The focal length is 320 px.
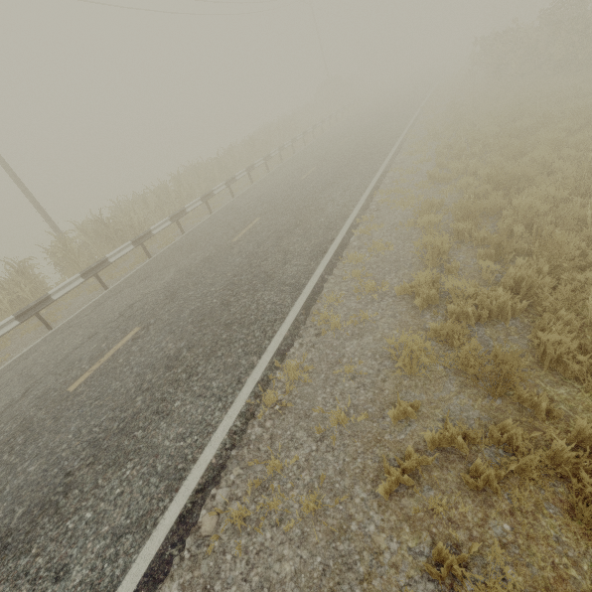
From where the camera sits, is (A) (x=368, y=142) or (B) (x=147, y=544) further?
(A) (x=368, y=142)

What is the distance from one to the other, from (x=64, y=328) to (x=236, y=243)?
5219 mm

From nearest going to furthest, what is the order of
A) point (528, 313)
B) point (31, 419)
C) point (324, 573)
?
point (324, 573) < point (528, 313) < point (31, 419)

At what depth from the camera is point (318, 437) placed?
3.98m

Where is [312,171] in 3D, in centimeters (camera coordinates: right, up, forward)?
(79, 584, 1489)

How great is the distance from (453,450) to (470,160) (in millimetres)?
10293

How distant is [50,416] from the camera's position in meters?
5.56

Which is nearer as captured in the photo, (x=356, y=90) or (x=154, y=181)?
(x=154, y=181)

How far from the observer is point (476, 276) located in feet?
18.4

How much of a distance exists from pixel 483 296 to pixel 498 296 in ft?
0.81

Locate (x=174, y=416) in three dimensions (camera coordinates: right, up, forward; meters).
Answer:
(-1.79, -1.78, 4.75)

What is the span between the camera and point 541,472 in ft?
9.86

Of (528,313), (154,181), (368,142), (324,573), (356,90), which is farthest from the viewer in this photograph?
(356,90)

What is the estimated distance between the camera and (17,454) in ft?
16.5

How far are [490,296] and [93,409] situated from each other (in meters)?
6.64

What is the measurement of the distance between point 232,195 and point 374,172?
24.6 ft

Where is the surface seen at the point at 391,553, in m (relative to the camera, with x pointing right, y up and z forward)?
(0.87, -2.32, 2.82)

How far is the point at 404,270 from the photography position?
6.42 meters

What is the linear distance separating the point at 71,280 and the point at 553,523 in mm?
11461

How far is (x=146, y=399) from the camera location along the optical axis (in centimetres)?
521

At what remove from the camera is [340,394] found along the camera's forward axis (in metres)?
4.41

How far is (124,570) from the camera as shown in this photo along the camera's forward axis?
3260 millimetres

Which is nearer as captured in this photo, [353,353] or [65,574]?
[65,574]
